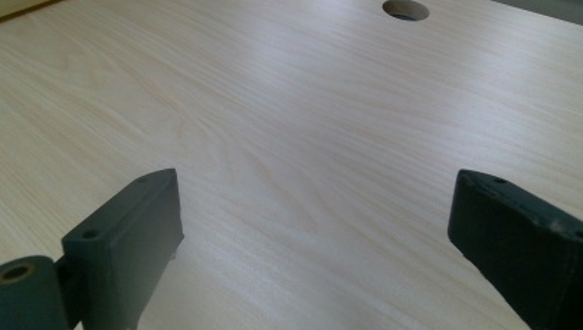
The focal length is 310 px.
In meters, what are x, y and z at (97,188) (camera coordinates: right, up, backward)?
(-0.114, -0.014, -0.181)

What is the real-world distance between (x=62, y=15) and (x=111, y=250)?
34.6 cm

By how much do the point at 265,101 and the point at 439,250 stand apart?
150 mm

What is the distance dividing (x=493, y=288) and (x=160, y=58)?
28.0 centimetres

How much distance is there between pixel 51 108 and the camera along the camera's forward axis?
0.721 ft

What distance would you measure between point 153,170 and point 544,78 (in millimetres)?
315

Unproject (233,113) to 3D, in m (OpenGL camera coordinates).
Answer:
(-0.041, 0.037, -0.223)

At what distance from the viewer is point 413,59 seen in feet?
0.90

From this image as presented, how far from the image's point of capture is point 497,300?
0.498 ft

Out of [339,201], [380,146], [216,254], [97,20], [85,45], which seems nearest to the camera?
[216,254]

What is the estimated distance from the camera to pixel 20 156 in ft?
0.63

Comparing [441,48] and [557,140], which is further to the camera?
[441,48]

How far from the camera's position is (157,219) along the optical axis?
0.263 feet

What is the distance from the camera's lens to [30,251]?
0.16m

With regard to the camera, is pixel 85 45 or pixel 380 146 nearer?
pixel 380 146

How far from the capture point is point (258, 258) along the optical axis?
0.16m

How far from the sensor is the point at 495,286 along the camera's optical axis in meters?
0.08

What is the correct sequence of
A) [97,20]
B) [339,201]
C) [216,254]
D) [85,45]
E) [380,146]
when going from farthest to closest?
1. [97,20]
2. [85,45]
3. [380,146]
4. [339,201]
5. [216,254]

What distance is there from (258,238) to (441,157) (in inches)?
5.10

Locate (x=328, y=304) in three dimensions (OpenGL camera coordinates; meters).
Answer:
(0.018, -0.065, -0.147)

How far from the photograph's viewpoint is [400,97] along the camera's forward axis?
0.791ft

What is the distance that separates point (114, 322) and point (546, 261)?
91 mm

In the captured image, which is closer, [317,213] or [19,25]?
[317,213]
